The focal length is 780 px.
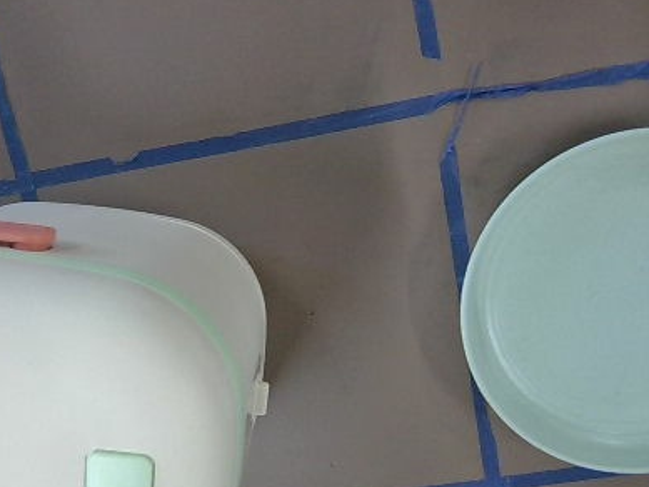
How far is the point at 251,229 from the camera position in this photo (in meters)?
0.452

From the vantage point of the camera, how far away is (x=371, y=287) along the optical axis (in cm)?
45.5

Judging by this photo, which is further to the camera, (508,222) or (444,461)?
(444,461)

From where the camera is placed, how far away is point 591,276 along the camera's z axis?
437 mm

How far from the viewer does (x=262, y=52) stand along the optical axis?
1.408 feet

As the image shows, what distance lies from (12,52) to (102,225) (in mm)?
134

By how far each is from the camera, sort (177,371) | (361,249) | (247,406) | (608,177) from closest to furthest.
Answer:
(177,371), (247,406), (608,177), (361,249)

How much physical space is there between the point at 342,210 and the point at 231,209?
0.065 m

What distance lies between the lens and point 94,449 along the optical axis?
28.2cm

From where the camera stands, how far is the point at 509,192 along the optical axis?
0.438 meters

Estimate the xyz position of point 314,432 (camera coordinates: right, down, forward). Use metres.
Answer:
(-0.006, 0.118, 0.478)

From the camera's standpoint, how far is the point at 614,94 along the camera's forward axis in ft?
1.391

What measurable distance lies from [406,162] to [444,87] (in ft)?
0.149

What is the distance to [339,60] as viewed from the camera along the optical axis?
0.428m

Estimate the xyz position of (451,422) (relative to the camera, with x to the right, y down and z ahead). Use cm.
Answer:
(7.7, 10.9, 47.1)

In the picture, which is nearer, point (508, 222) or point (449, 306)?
point (508, 222)

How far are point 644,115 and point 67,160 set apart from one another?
323 mm

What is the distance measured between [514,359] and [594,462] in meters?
0.077

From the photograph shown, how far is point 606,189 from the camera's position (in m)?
0.423

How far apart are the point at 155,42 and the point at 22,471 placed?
0.807ft

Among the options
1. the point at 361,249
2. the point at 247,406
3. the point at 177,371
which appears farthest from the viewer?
the point at 361,249

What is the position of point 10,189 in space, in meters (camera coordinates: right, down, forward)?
(-0.185, -0.032, 0.455)

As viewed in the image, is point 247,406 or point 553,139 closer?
point 247,406
